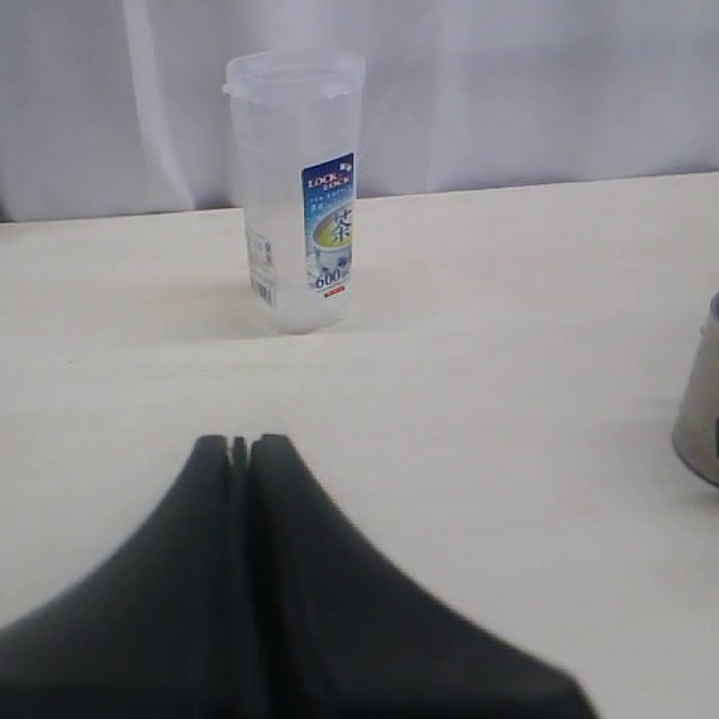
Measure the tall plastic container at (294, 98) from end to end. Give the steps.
True size ≈ 17.9 cm
Opposite edges: (295, 51), (295, 331)
Size in pixels = 331 - 51 = 280 px
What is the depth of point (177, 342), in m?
0.50
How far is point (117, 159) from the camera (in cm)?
65.5
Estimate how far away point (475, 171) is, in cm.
67.9
